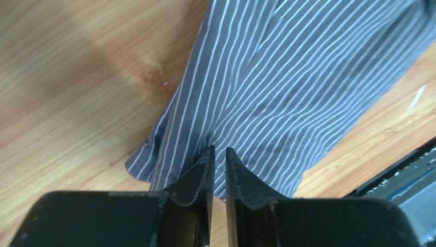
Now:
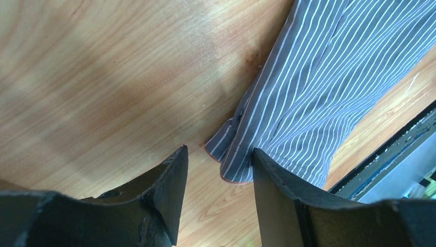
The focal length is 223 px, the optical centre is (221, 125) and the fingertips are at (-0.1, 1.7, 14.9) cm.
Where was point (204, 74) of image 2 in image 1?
[92, 94]
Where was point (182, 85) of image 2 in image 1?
[66, 105]
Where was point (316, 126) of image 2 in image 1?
[262, 141]
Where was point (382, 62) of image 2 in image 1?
[345, 69]
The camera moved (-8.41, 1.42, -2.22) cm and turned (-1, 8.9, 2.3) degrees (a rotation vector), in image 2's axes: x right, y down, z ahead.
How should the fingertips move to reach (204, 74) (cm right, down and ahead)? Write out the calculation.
In image 1: (92, 94)
Lens distortion: small
With the camera's turn undone = (92, 94) rotated by (1, -8.9, -2.3) degrees = (39, 93)
Parallax in x = 39 - 204 = -165 px
Pixels from centre = 39 - 221 = -182 px
Depth = (focal length * move right - pixels from centre * move ahead) / parallax = (223 * (-8.41) - (-182) * (-2.22)) / (-165) = (-1875.43 - 404.04) / (-165) = -2279.47 / (-165) = 13.8 cm
Right of the camera = (x - centre x) * depth / focal length = (204 - 221) * 13.8 / 223 = -1.1 cm
Down from the camera = (y - centre y) * depth / focal length = (74 - 125) * 13.8 / 223 = -3.2 cm
Offset = (right, down, depth) - fingertips = (-1.1, -3.2, 13.8) - (-0.1, 1.7, 14.9) = (-1.0, -4.9, -1.1) cm
Is that point where the fingertips would close? no
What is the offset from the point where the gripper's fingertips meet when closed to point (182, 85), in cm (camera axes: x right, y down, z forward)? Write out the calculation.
In image 1: (66, 105)
Lens distortion: small
With the camera's turn undone = (66, 105) rotated by (1, -8.9, -2.3) degrees = (7, 106)
Parallax in x = 7 - 182 = -175 px
Pixels from centre = 7 - 221 = -214 px
Depth = (focal length * move right - pixels from centre * move ahead) / parallax = (223 * (-8.41) - (-214) * (-2.22)) / (-175) = (-1875.43 - 475.08) / (-175) = -2350.51 / (-175) = 13.4 cm
Right of the camera = (x - centre x) * depth / focal length = (182 - 221) * 13.4 / 223 = -2.3 cm
Down from the camera = (y - centre y) * depth / focal length = (85 - 125) * 13.4 / 223 = -2.4 cm
Offset = (right, down, depth) - fingertips = (-2.3, -2.4, 13.4) - (-0.1, 1.7, 14.9) = (-2.2, -4.1, -1.5) cm
Is that point where the fingertips would close? no
